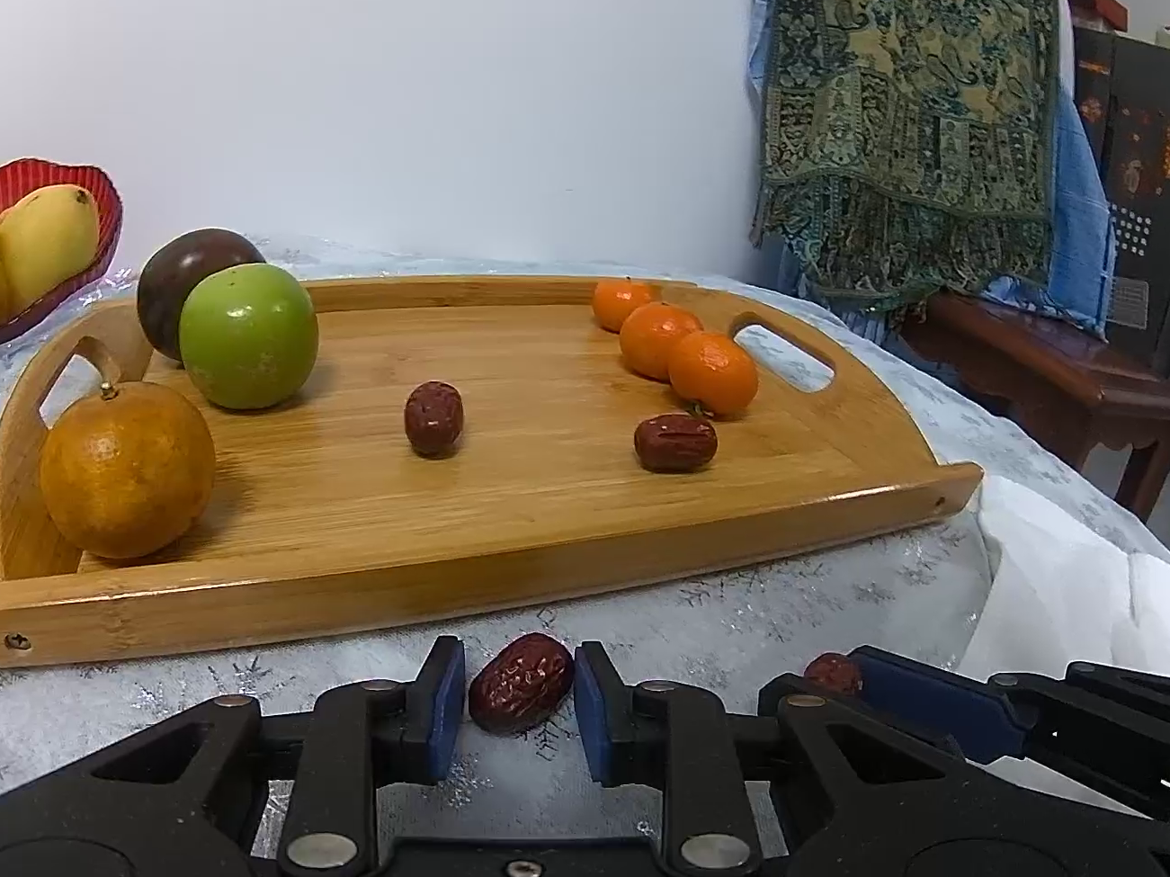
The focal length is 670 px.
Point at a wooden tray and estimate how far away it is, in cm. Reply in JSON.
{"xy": [328, 530], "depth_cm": 20.1}
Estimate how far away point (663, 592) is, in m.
0.207
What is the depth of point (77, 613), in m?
0.138
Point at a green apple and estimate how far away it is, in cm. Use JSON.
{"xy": [248, 323], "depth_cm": 23.3}
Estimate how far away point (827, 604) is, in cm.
20.8
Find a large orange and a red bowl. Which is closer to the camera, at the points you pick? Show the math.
Large orange: pixel (648, 335), depth ≈ 30.9 cm
Red bowl: pixel (13, 181), depth ≈ 39.8 cm
Comparison: 30.9 < 39.8
Closer: large orange
